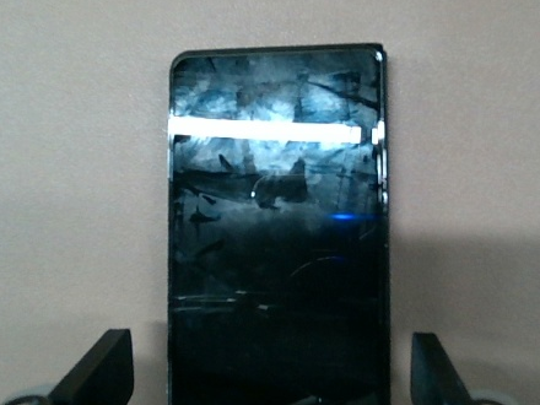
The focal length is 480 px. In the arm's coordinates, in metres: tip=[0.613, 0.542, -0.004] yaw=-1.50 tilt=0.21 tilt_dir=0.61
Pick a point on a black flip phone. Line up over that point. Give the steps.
Black flip phone: pixel (277, 223)
Where the gripper would land: (276, 344)
Offset right in the image ~ 0.003 m
Offset up in the image ~ 0.042 m
Image right, in the arm's axes = (cos(yaw), sin(yaw)) = (cos(-1.50), sin(-1.50)) = (0.071, -0.997)
Image up, in the arm's axes = (-sin(yaw), cos(yaw)) = (0.997, 0.071)
Move = offset right * image right + offset up * image up = 0.003 * (0.071, -0.997) + 0.042 * (0.997, 0.071) = (0.042, 0.000) m
Target = tip + move = (0.613, 0.542) + (0.042, 0.000) = (0.655, 0.542) m
Length of the move = sqrt(0.042**2 + 0.000**2) = 0.042 m
Already lined up (within 0.02 m)? 0.042 >= 0.02, so no
